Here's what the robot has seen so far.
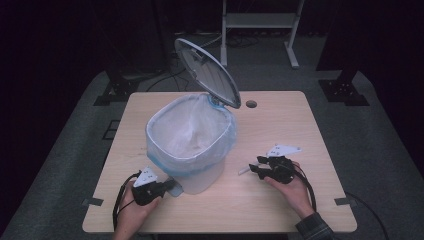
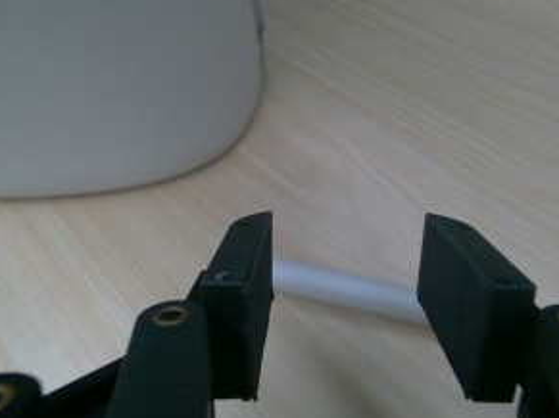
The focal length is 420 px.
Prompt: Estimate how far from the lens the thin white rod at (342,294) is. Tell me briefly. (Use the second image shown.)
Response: Looks like 15.2 centimetres.

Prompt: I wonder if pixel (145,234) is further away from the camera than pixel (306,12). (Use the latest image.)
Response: no

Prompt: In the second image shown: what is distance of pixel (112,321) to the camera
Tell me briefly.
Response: 15.7 centimetres, roughly.

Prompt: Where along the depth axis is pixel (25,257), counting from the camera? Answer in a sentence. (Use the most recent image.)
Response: The camera is 17.7 centimetres from pixel (25,257).

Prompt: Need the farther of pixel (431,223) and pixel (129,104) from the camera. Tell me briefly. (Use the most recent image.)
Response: Probably pixel (129,104).

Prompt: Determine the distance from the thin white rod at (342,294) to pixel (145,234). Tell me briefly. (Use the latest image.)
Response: Estimated: 8.6 centimetres.

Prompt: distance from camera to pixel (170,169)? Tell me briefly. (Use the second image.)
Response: Close to 18.7 centimetres.

